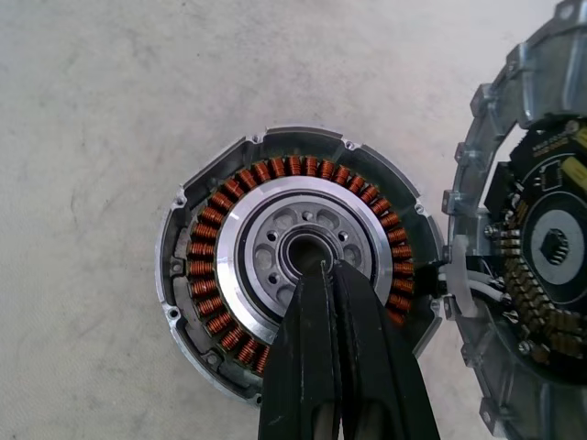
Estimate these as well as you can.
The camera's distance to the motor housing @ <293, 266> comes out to 0.111 meters.
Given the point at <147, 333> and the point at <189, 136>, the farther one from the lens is the point at <189, 136>.
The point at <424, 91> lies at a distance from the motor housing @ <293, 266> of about 0.128 meters.
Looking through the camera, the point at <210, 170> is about 0.113 meters away.
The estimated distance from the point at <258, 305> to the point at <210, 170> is 0.044 meters.
